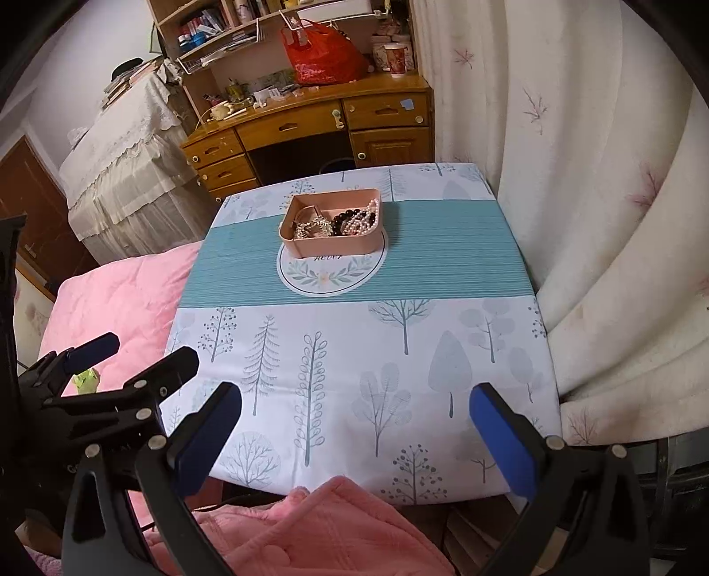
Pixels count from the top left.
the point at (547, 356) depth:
309 mm
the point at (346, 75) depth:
866 mm
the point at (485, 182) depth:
504 mm
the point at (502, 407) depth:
87 mm
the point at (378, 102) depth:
833 mm
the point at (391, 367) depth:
351 mm
